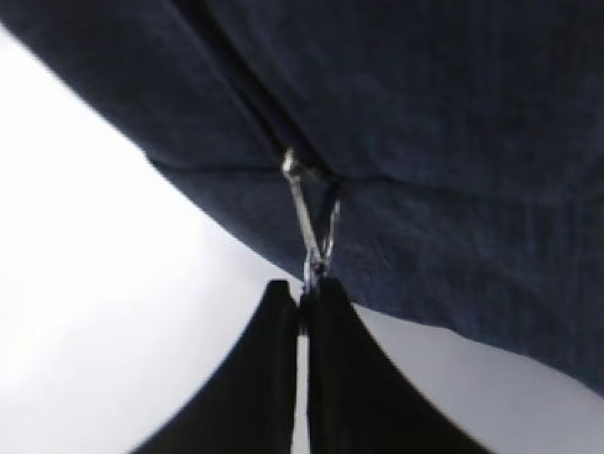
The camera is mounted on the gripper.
> What's the distance to the spot at (x=54, y=413) from the camera position in mm?
About 262 millimetres.
> Which is nearer to the camera, would you say: the spot at (x=490, y=439) or the spot at (x=132, y=207)?
The spot at (x=490, y=439), I think.
> Is the spot at (x=222, y=306) less than 100 millimetres away from where the picture was taken? Reply YES or NO.
NO.
> Where along the depth axis is the spot at (x=90, y=318), counting from the camera in mm?
About 276 millimetres from the camera.
> Is the spot at (x=592, y=448) out past 220 millimetres from the camera? Reply YES or NO.
NO.
> the depth at the spot at (x=48, y=412) in mm?
It's 264 millimetres away.
> Find the distance between the spot at (x=48, y=412) and the spot at (x=490, y=439). I need it in mm.
I get 184 millimetres.
